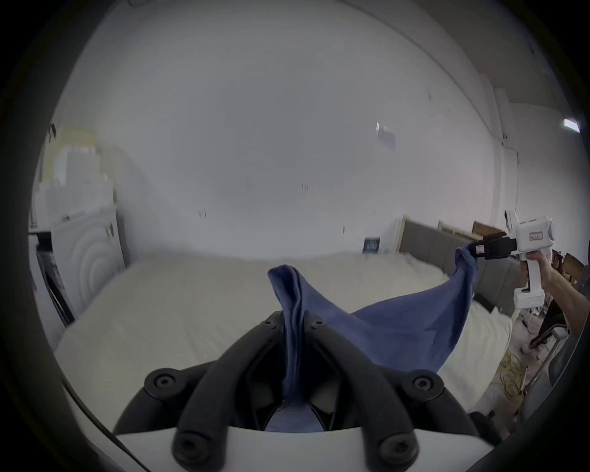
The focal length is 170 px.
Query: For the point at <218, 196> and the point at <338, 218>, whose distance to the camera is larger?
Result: Checking the point at <218, 196> against the point at <338, 218>, the farther from the camera turns out to be the point at <338, 218>.
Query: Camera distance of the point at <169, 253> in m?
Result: From the lens, the point at <169, 253> is about 0.98 m away.
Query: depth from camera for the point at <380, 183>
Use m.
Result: Measured from the camera, the point at <380, 183> is 1.27 m away.
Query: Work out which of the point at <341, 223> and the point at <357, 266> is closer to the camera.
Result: Of the point at <341, 223> and the point at <357, 266>, the camera is closer to the point at <357, 266>.
